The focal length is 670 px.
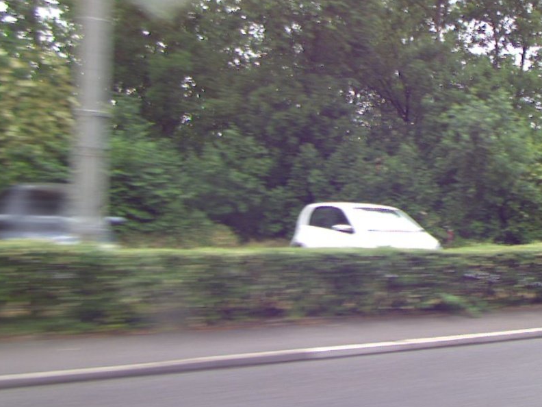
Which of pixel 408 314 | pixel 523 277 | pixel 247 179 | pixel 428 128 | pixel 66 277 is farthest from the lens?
pixel 428 128

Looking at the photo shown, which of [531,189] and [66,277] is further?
[531,189]

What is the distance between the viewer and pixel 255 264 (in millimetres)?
8978

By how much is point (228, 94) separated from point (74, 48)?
611 inches

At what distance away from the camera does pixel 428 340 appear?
821cm

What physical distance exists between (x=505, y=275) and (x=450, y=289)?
3.58 ft

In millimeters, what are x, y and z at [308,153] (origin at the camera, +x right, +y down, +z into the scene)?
(1311, -1597, 22719)

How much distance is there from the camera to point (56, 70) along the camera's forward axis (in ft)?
79.8

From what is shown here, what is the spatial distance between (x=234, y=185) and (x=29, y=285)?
1446 centimetres

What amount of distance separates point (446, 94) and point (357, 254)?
17.6 meters

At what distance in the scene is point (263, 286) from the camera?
30.1 ft

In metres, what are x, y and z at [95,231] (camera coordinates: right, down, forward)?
(-2.06, 0.33, 8.42)

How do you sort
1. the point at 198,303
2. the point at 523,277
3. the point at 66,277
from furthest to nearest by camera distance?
the point at 523,277, the point at 198,303, the point at 66,277

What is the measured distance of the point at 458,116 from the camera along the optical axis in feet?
68.8

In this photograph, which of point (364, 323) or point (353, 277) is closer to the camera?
point (364, 323)

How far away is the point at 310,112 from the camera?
23.3 m

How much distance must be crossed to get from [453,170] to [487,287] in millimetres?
12626

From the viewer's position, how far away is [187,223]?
21.5 metres

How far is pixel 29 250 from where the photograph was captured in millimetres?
7675

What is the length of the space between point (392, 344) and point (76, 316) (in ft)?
12.1

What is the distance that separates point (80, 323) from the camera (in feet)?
26.3

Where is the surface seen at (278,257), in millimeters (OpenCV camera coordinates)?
(107, 681, 8827)

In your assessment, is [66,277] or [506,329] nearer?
[66,277]
